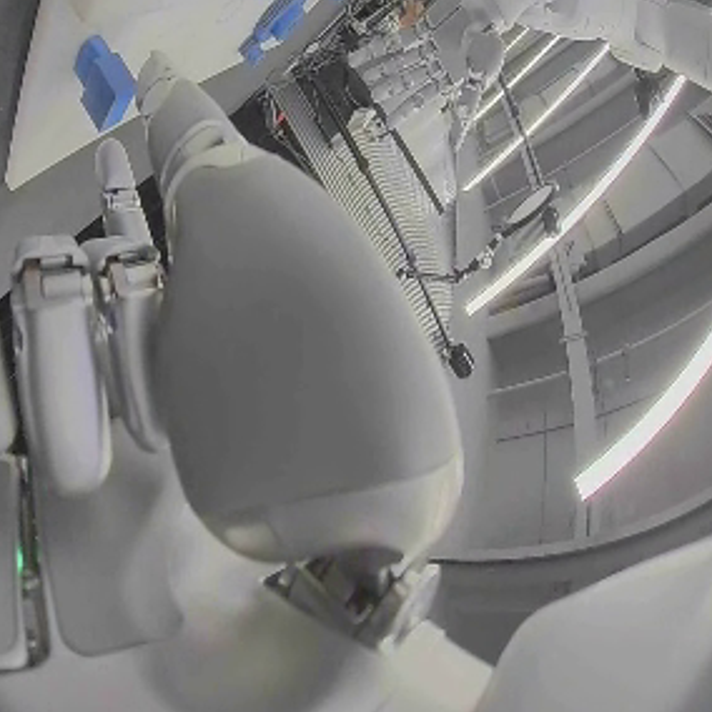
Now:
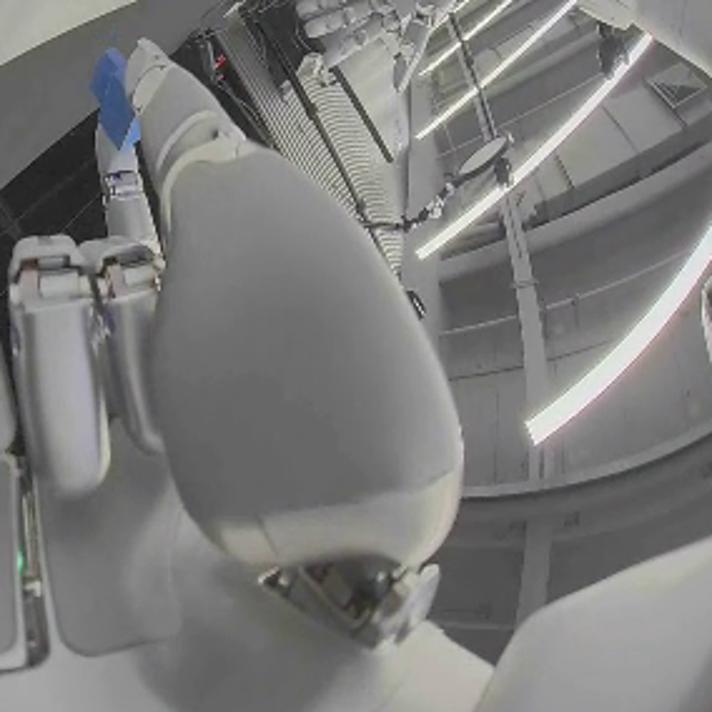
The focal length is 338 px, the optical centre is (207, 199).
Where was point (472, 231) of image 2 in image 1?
[521, 285]
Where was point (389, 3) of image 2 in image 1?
[443, 69]
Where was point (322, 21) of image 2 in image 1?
[384, 87]
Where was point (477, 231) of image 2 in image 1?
[527, 285]
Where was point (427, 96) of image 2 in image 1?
[473, 147]
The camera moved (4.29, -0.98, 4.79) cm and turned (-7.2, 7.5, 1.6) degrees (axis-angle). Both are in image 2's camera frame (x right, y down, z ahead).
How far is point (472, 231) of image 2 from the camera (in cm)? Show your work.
Same point in image 1: (521, 285)
Lens distortion: too large to triangulate
Depth by eye ≈ 292.9 cm
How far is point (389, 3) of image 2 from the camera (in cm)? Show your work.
Same point in image 1: (443, 69)
Lens distortion: too large to triangulate
Depth by eye ≈ 29.5 cm
